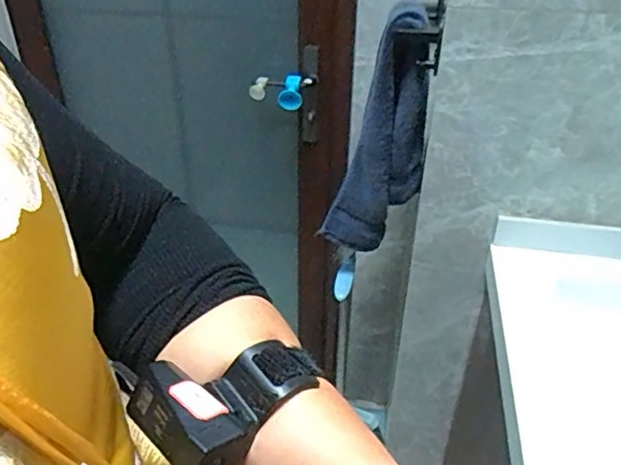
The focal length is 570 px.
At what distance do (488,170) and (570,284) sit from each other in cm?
21.4

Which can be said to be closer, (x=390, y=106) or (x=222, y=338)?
(x=222, y=338)

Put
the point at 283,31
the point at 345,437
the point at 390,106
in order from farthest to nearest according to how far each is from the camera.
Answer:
the point at 283,31, the point at 390,106, the point at 345,437

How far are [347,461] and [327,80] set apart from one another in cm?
91.5

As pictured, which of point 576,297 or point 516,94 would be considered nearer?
point 516,94

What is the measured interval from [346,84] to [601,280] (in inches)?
22.44

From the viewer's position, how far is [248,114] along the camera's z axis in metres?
1.191

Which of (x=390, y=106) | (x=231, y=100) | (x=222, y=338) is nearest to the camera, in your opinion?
(x=222, y=338)

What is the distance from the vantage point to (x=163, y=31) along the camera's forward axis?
1.148 metres

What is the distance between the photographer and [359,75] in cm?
111.7

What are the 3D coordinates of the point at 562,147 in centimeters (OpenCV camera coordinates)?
(33.6, -11.4, 78.8)

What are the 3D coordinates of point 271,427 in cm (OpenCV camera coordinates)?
(-1.9, 9.6, 28.0)

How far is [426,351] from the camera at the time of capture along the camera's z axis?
1057 millimetres

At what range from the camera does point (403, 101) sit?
833mm

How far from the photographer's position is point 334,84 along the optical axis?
3.604 ft

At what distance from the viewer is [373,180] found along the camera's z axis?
36.13 inches

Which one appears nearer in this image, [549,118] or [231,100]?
[549,118]

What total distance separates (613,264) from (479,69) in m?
0.356

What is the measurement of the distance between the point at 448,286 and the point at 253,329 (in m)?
0.690

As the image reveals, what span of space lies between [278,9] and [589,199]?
620 mm

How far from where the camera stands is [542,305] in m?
0.881

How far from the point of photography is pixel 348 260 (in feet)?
3.510

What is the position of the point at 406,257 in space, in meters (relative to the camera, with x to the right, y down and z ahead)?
(0.215, 0.056, 1.302)
